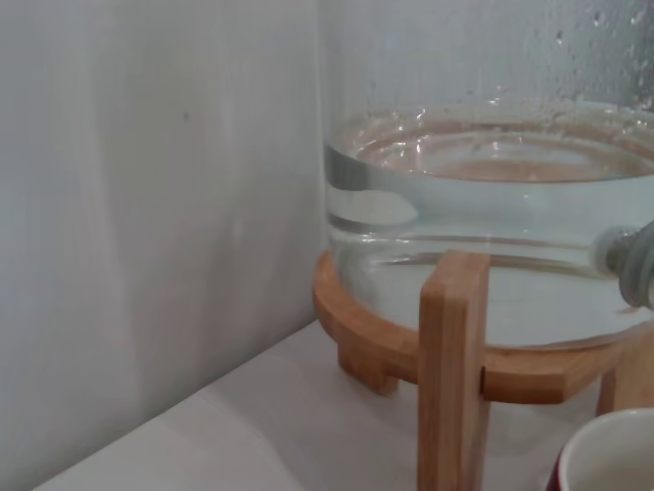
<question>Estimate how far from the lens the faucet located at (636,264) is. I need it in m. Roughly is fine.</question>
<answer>0.20</answer>
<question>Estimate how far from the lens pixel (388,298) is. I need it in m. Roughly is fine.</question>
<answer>0.24</answer>
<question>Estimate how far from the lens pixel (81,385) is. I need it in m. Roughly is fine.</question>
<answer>0.32</answer>
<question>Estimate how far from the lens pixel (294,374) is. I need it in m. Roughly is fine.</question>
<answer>0.38</answer>
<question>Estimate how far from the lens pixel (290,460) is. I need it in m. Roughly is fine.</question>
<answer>0.31</answer>
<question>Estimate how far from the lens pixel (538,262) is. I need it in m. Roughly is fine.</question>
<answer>0.21</answer>
